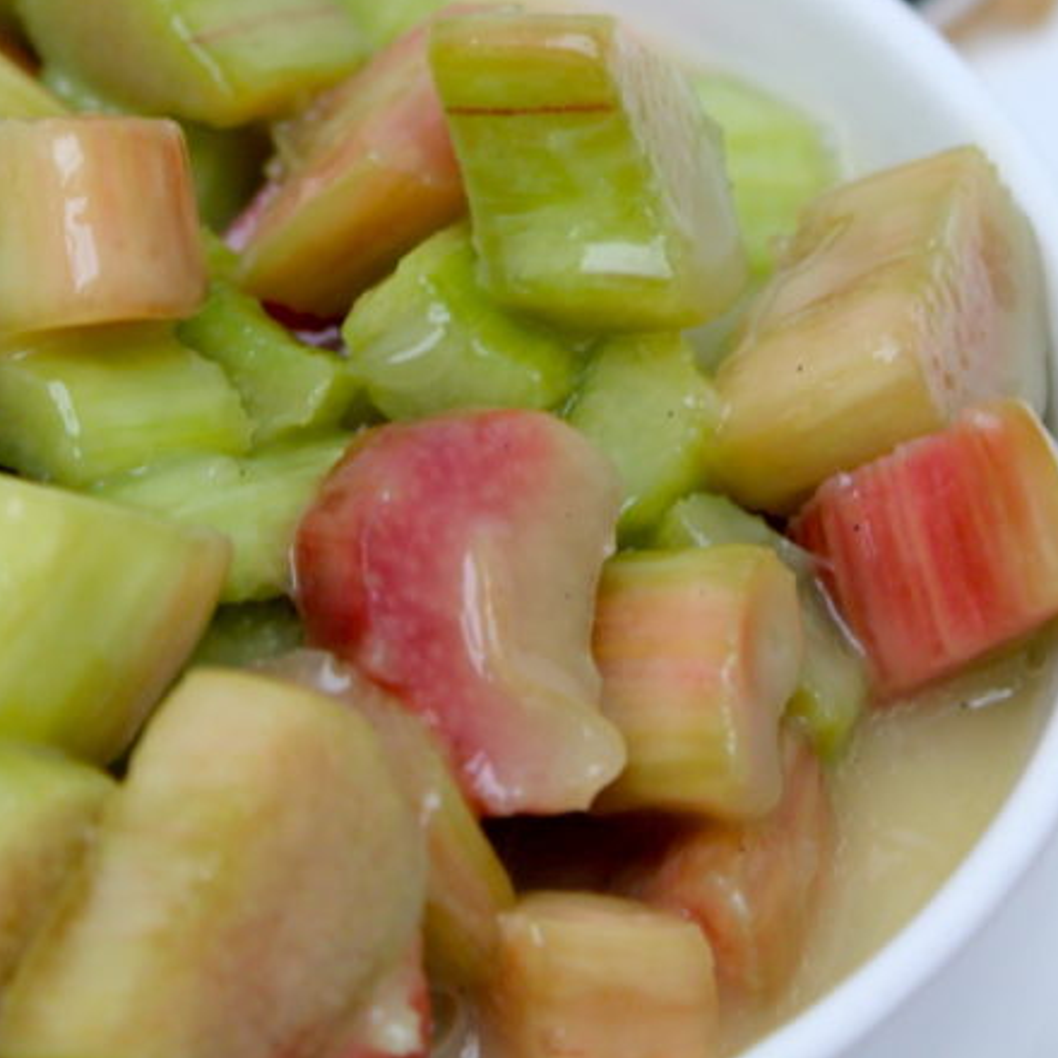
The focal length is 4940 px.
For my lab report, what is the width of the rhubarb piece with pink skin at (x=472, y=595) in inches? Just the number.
0.8
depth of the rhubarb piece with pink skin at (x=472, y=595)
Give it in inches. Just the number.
12.8
